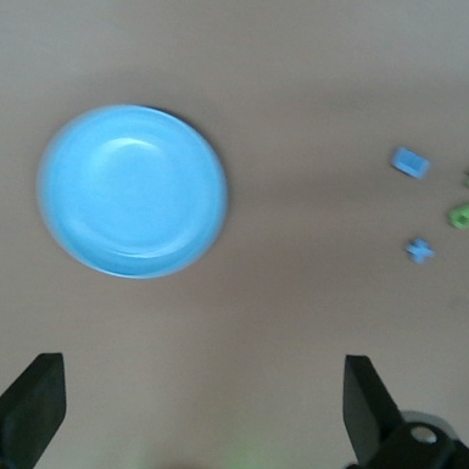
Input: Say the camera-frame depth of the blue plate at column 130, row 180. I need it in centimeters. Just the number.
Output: 54.3
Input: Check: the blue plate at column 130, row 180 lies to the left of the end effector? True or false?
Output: True.
